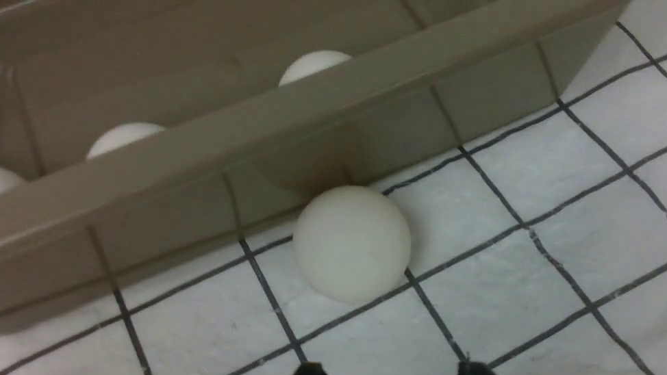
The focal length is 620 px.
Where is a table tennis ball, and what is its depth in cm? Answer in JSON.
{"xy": [352, 235], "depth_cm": 19.5}
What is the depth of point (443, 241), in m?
0.226
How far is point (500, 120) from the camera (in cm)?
23.0
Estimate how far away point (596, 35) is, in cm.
18.9
